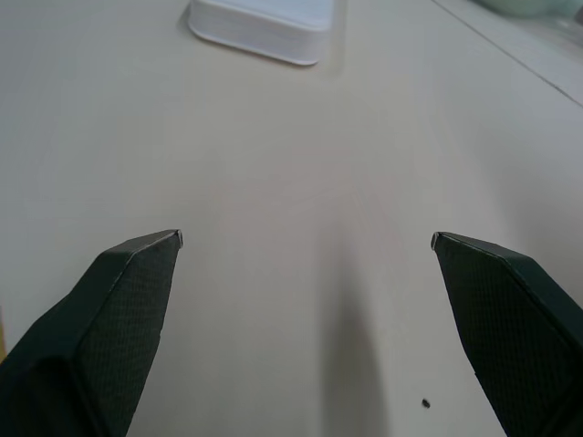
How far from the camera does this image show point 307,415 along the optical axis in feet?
0.347

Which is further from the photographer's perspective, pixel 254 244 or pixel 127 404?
pixel 254 244

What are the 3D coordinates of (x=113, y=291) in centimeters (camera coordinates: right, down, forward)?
(-3.1, 1.3, 6.3)

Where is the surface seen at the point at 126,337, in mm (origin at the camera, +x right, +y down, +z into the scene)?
(-31, 22, 66)

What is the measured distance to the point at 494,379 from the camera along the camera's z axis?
7.2 cm

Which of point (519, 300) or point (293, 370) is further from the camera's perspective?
point (293, 370)

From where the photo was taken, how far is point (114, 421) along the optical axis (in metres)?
0.062

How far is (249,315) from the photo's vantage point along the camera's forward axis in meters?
0.119

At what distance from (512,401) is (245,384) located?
68mm

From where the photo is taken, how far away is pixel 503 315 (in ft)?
0.231

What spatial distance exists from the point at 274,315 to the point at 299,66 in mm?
173

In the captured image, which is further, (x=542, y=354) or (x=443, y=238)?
(x=443, y=238)

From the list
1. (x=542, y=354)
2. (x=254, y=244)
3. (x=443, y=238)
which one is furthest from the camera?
(x=254, y=244)

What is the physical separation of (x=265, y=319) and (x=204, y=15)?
18.1cm

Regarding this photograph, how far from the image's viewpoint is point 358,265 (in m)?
0.144

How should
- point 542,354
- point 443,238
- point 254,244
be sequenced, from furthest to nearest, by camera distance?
point 254,244 → point 443,238 → point 542,354

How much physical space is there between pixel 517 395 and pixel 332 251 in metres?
0.085

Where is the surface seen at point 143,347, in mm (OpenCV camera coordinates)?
(-31, 27, 74)

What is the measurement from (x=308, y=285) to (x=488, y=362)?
0.068 meters

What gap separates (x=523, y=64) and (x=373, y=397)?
362mm

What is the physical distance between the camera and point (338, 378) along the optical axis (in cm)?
11.4

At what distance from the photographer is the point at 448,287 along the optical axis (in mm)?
95

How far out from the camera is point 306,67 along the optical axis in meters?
0.235
